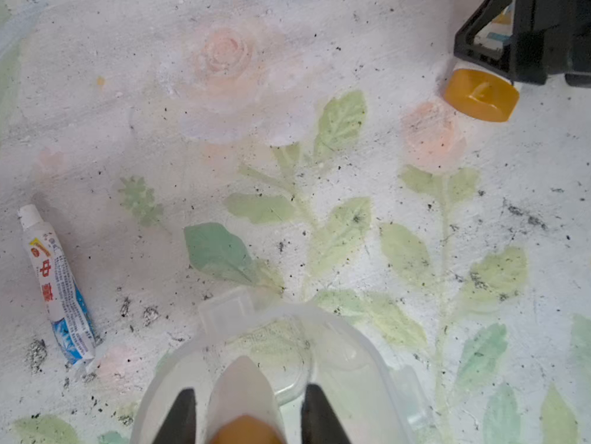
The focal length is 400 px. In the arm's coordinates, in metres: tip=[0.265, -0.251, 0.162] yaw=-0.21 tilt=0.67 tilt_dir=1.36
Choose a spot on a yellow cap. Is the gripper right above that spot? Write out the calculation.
Yellow cap: at (483, 96)
Spot straight below the gripper: (254, 411)
Error right in the picture ~ 0.150 m
Error up in the picture ~ 0.136 m
Picture right, in the arm's axes = (cos(yaw), sin(yaw)) = (cos(-0.21), sin(-0.21)) = (0.978, -0.208)
Picture up, in the arm's axes = (-sin(yaw), cos(yaw)) = (0.208, 0.978)
Move = error right * picture right + error up * picture up = 0.150 * (0.978, -0.208) + 0.136 * (0.208, 0.978) = (0.175, 0.102) m
Target = tip + move = (0.265, -0.251) + (0.175, 0.102) = (0.440, -0.149) m
Distance to move = sqrt(0.175**2 + 0.102**2) = 0.203 m
Lined up (within 0.02 m)? 0.203 >= 0.02, so no
